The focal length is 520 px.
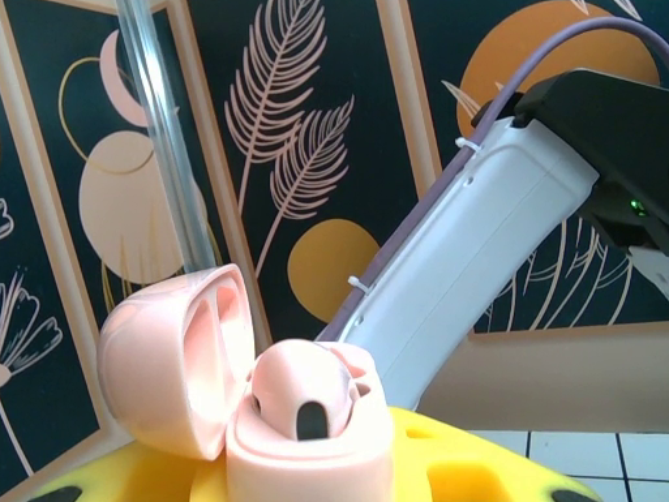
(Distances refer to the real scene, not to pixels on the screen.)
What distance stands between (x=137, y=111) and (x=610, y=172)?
0.789 m

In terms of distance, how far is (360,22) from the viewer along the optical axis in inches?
28.60

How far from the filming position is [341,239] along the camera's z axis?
82.0 cm

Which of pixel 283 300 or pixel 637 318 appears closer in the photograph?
pixel 637 318

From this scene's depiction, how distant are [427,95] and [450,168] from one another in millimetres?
462

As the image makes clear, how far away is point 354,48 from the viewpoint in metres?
0.740

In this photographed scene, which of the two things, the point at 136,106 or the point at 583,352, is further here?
the point at 136,106

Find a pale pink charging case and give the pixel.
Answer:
[309, 475]

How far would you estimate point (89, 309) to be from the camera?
71.8cm

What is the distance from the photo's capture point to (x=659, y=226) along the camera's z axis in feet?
0.901

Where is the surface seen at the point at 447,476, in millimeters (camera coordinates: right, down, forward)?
(18, 35, 81)

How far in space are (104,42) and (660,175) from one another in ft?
2.712

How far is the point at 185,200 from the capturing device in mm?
895

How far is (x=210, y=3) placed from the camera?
31.90 inches

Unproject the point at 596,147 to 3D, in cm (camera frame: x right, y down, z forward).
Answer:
(12.4, -4.9, 24.8)

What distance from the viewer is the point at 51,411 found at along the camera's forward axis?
2.114 feet

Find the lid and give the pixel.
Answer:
(174, 340)

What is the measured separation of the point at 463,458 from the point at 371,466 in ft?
0.076

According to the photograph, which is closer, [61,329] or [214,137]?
[61,329]
